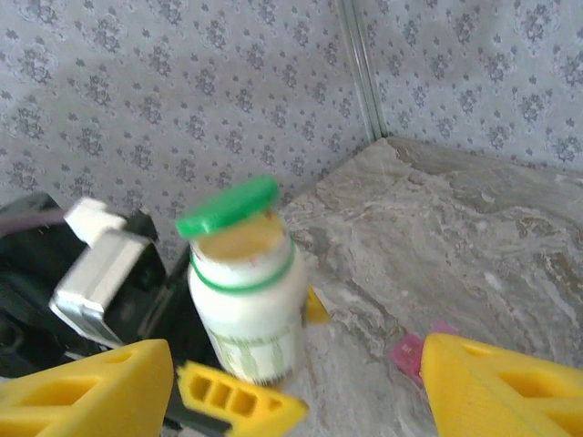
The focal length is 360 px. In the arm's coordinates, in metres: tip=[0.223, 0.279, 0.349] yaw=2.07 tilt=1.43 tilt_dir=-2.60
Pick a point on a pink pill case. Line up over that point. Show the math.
Pink pill case: at (410, 350)
Going straight down, the gripper lands: below the picture
Offset right in the picture ≈ 0.039 m
Offset up in the picture ≈ 0.197 m
Picture right, in the arm's axes = (cos(yaw), sin(yaw)) = (cos(2.07), sin(2.07)) = (-0.479, 0.878)
Picture up, in the arm's axes = (-sin(yaw), cos(yaw)) = (-0.878, -0.479)
Move = offset right × picture right + offset up × picture up = 0.039 × (-0.479, 0.878) + 0.197 × (-0.878, -0.479) = (-0.192, -0.060) m
Target = tip + move = (0.223, 0.279) + (-0.192, -0.060) = (0.031, 0.219) m
Length of the move = √((-0.192)² + (-0.060)²) = 0.201 m
Lined up already (within 0.02 m)? 0.201 ≥ 0.02, so no
